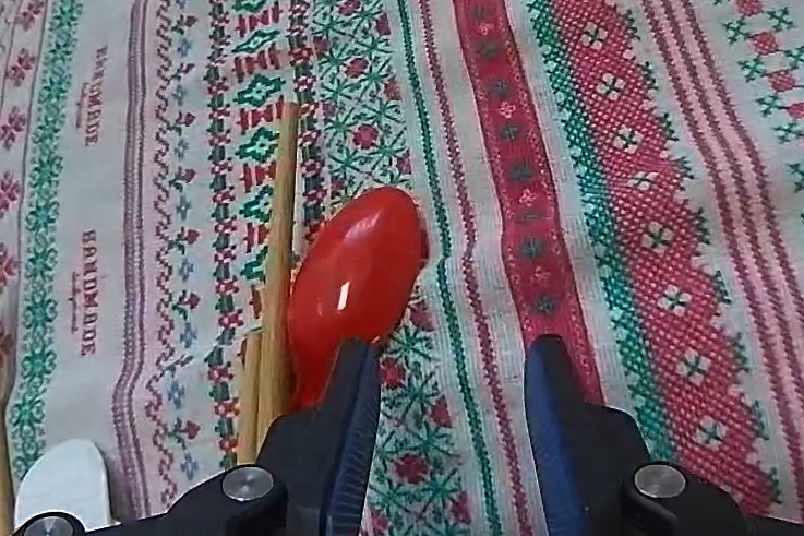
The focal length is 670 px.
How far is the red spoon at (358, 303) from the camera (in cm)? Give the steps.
Real span ≈ 2.6 cm
Edges: (297, 273), (397, 323)
Span in pixels = sqrt((397 - 297)^2 + (323 - 273)^2) = 112 px
Distance from the camera = focal length * real span / span in pixels = 670 * 2.6 / 112 = 15.6 cm
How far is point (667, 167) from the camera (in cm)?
14.8
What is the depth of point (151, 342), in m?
0.173
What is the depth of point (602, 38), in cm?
16.6
